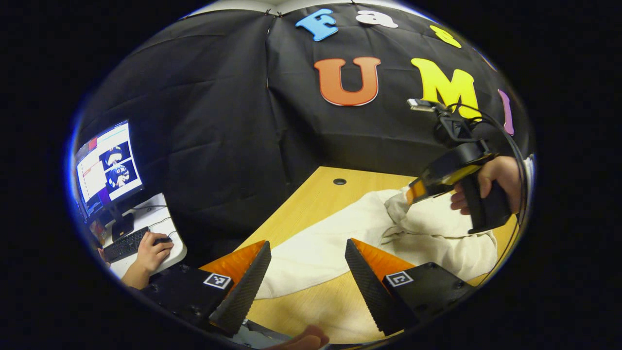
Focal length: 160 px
Of the two, pixel x=261, y=250 and the point at x=331, y=248, which one is farther back? -> The point at x=331, y=248
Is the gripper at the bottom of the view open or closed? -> It is open.
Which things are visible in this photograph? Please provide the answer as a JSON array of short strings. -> ["wooden table", "pale fabric", "gripper fingers", "hand-held device", "hands", "computer monitor", "keyboard", "black backdrop", "colourful letters"]
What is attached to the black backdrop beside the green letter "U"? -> The letter "U" is orange-red, not green; a yellow "M" is beside it.
